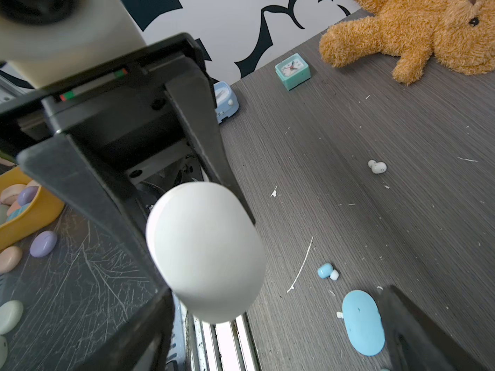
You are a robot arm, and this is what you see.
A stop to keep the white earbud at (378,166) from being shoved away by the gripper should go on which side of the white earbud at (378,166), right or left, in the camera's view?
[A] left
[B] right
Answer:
[B]
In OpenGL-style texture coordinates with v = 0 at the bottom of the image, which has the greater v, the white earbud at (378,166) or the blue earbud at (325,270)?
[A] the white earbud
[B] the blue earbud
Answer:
[A]
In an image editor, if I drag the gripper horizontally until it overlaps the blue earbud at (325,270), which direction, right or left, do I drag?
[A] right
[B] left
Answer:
[A]
